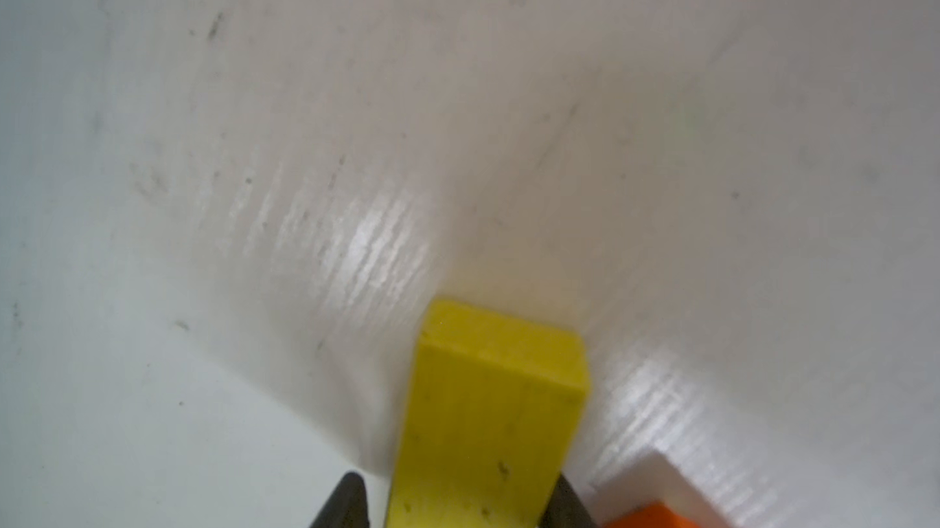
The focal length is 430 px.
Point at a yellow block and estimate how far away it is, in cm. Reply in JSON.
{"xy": [502, 380], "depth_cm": 6.9}
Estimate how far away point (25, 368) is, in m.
0.106
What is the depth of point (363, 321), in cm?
8.6
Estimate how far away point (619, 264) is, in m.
0.073
